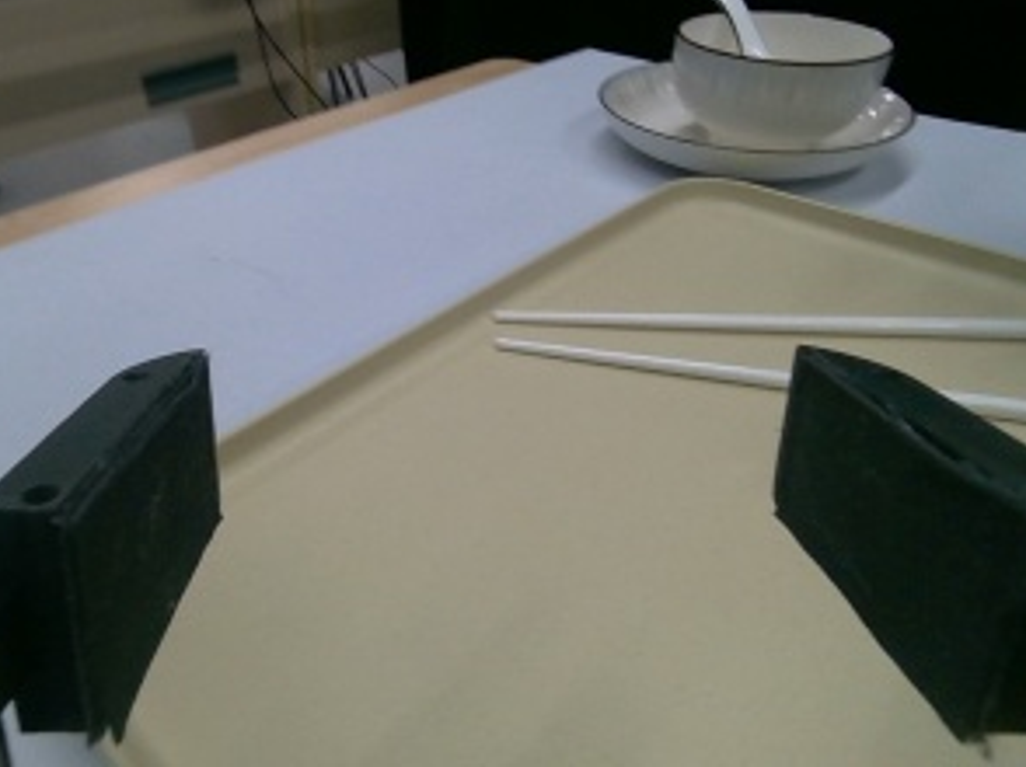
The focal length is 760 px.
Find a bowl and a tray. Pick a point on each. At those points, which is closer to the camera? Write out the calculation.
Bowl: pixel (772, 102), depth ≈ 38.9 cm
Tray: pixel (511, 583), depth ≈ 20.8 cm
Compare the depths: 20.8 < 38.9
Answer: tray
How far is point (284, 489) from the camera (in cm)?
24.1
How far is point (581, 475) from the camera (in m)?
0.24
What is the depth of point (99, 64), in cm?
128.5
